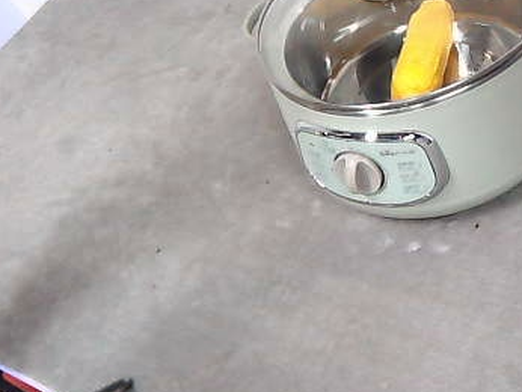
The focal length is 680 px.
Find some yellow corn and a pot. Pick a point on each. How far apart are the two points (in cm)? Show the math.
Yellow corn: at (426, 47), depth ≈ 50.8 cm
Pot: at (516, 134), depth ≈ 49.6 cm
Offset across the image ≈ 9.4 cm
Depth offset = 50.8 - 49.6 = 1.2 cm
Distance = √(offset across the image² + depth offset²) = √(9.4² + 1.2²) = 9.5 cm
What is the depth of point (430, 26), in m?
0.514
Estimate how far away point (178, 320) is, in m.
0.584
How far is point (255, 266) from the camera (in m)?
0.595
